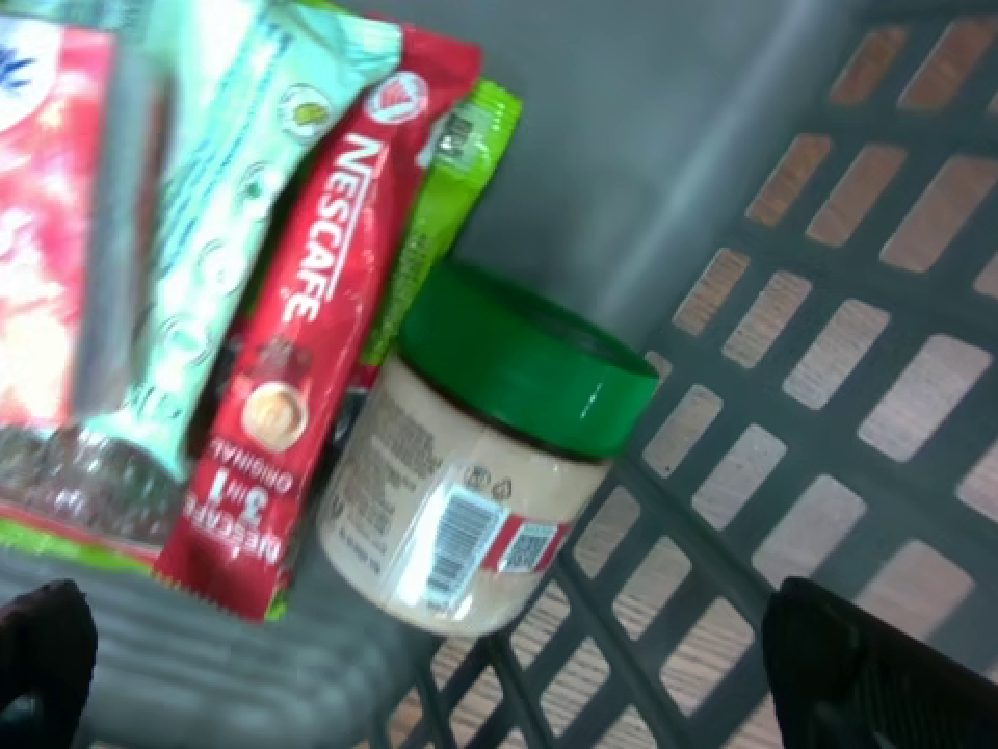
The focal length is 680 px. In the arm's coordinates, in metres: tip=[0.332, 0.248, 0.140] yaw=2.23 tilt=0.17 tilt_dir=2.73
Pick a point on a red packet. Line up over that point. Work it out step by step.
Red packet: pixel (225, 554)
Spot straight below the gripper: (381, 387)
Offset right in the picture ~ -0.042 m
Offset up in the picture ~ -0.043 m
Picture right, in the arm's axes = (cos(yaw), sin(yaw)) = (cos(2.23), sin(2.23)) = (-0.612, 0.790)
Picture up, in the arm's axes = (-sin(yaw), cos(yaw)) = (-0.790, -0.612)
Move = offset right * picture right + offset up * picture up = -0.042 * (-0.612, 0.790) + (-0.043) * (-0.790, -0.612) = (0.060, -0.007) m
Target = tip + move = (0.332, 0.248) + (0.060, -0.007) = (0.392, 0.241) m
Distance to move = sqrt(0.060**2 + (-0.007)**2) = 0.060 m
Lined up before the move (within 0.02 m)? 0.060 >= 0.02, so no
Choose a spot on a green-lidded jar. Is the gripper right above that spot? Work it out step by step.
Green-lidded jar: pixel (510, 396)
Spot straight below the gripper: (381, 387)
Offset right in the picture ~ 0.029 m
Offset up in the picture ~ 0.005 m
Picture right, in the arm's axes = (cos(yaw), sin(yaw)) = (cos(2.23), sin(2.23)) = (-0.612, 0.790)
Picture up, in the arm's axes = (-sin(yaw), cos(yaw)) = (-0.790, -0.612)
Move = offset right * picture right + offset up * picture up = 0.029 * (-0.612, 0.790) + 0.005 * (-0.790, -0.612) = (-0.022, 0.020) m
Target = tip + move = (0.332, 0.248) + (-0.022, 0.020) = (0.310, 0.268) m
Distance to move = sqrt((-0.022)**2 + 0.020**2) = 0.030 m
Lined up (within 0.02 m)? 0.030 >= 0.02, so no
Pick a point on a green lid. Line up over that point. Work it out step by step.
Green lid: pixel (497, 344)
Spot straight below the gripper: (381, 387)
Offset right in the picture ~ 0.026 m
Offset up in the picture ~ 0.016 m
Picture right, in the arm's axes = (cos(yaw), sin(yaw)) = (cos(2.23), sin(2.23)) = (-0.612, 0.790)
Picture up, in the arm's axes = (-sin(yaw), cos(yaw)) = (-0.790, -0.612)
Move = offset right * picture right + offset up * picture up = 0.026 * (-0.612, 0.790) + 0.016 * (-0.790, -0.612) = (-0.029, 0.011) m
Target = tip + move = (0.332, 0.248) + (-0.029, 0.011) = (0.303, 0.259) m
Distance to move = sqrt((-0.029)**2 + 0.011**2) = 0.031 m
Lined up before the move (within 0.02 m)? 0.031 >= 0.02, so no
